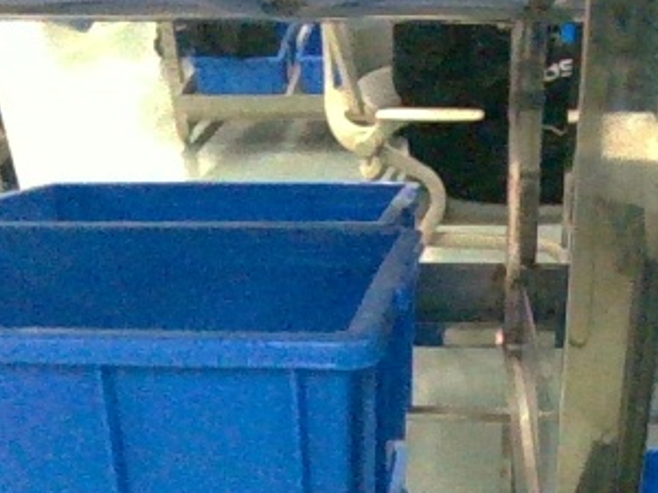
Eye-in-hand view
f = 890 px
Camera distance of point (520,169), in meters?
About 1.082 m

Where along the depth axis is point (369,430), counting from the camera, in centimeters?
About 49.1 cm

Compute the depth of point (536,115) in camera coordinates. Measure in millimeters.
About 1060 mm

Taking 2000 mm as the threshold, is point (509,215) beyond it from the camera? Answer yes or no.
No

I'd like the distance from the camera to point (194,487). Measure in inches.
About 19.1 in

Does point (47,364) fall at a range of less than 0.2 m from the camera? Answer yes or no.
No

